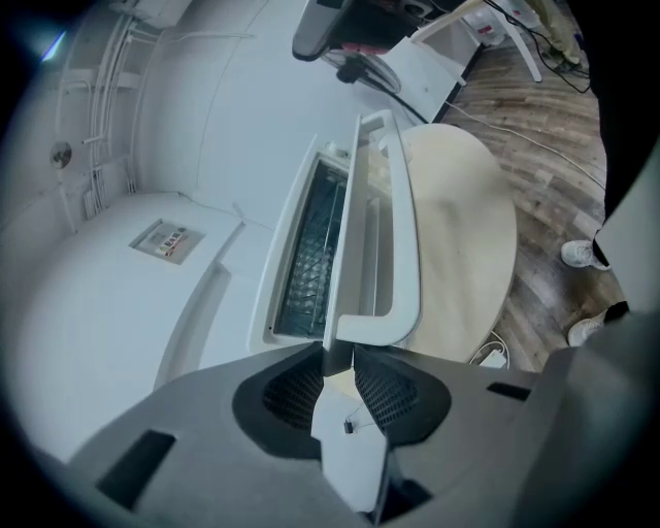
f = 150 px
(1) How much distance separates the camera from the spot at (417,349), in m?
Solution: About 0.247 m.
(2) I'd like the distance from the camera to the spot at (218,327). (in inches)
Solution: About 33.7 in.
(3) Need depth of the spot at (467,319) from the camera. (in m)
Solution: About 0.188 m.
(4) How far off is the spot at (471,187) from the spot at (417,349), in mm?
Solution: About 325 mm.
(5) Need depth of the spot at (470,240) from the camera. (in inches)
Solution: About 8.5 in.
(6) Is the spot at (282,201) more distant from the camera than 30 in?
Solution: Yep.
